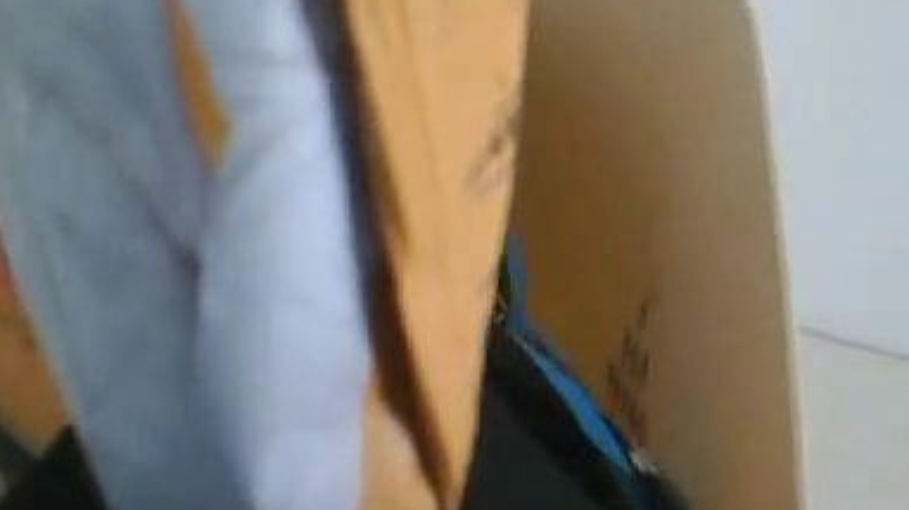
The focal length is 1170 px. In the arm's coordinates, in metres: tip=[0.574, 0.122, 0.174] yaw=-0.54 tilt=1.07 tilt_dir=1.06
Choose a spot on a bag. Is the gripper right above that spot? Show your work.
Bag: pixel (231, 65)
Going straight down, the gripper lands at: (289, 418)
Offset right in the picture ≈ -0.002 m
Offset up in the picture ≈ -0.010 m, ignoring height (the point only appears above the landing spot because of the viewpoint)
Picture right, in the arm's axes = (cos(yaw), sin(yaw)) = (cos(-0.54), sin(-0.54)) = (0.858, -0.514)
Picture up, in the arm's axes = (-sin(yaw), cos(yaw)) = (0.514, 0.858)
Move = offset right · picture right + offset up · picture up = -0.002 · (0.858, -0.514) + (-0.010) · (0.514, 0.858) = (-0.007, -0.008) m
Goal = tip + move = (0.574, 0.122) + (-0.007, -0.008) = (0.567, 0.114) m
Length of the move = √((-0.007)² + (-0.008)²) = 0.011 m
Lined up (within 0.02 m)? 0.011 < 0.02, so yes
